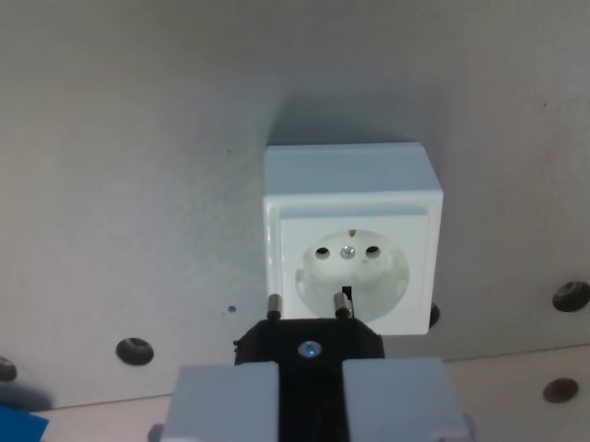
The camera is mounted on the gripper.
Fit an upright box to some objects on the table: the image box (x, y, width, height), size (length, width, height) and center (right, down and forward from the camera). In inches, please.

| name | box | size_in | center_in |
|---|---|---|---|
| white power socket | [265, 143, 177, 191] | [2.3, 2.3, 2.0] | [0.8, 0.2, 8.6] |

